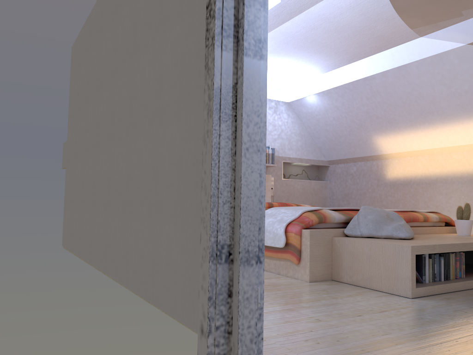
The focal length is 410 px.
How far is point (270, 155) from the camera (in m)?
6.199
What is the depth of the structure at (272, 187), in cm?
641.4
